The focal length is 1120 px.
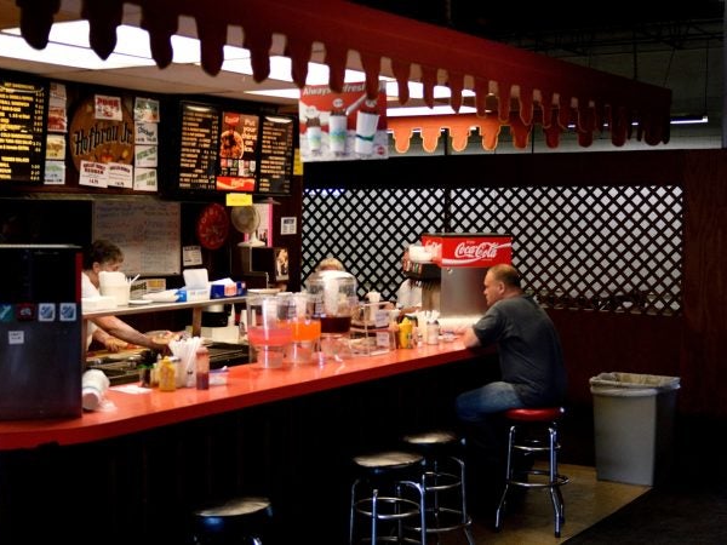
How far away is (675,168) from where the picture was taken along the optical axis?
9.70 m

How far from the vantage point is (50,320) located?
14.2ft

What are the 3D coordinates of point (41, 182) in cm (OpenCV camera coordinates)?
(-203, -57, 699)

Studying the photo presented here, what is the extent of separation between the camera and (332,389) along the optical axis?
18.4 ft

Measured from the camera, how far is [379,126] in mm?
6176

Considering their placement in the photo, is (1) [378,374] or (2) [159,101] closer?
(1) [378,374]

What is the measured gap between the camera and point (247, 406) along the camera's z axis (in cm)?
501

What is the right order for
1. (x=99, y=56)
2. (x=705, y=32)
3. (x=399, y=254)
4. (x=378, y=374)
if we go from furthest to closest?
1. (x=705, y=32)
2. (x=399, y=254)
3. (x=378, y=374)
4. (x=99, y=56)

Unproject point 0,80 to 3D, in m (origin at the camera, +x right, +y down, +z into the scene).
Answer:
(-2.16, -1.15, 6.58)

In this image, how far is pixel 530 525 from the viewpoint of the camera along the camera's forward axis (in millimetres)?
6486

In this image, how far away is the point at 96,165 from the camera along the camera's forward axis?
24.2 ft

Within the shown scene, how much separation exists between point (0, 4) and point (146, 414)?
1689mm

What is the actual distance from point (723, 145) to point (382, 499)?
540cm

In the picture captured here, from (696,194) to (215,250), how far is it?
410cm

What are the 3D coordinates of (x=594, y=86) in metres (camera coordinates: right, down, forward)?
(1.53, -1.23, 7.46)

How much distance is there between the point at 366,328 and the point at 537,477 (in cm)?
196

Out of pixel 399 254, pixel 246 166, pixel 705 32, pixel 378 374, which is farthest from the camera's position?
pixel 705 32

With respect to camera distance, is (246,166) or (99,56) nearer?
(99,56)

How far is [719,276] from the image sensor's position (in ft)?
31.0

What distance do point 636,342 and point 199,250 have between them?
13.0 feet

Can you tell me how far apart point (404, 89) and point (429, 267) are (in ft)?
7.03

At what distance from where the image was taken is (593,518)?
6.63 metres
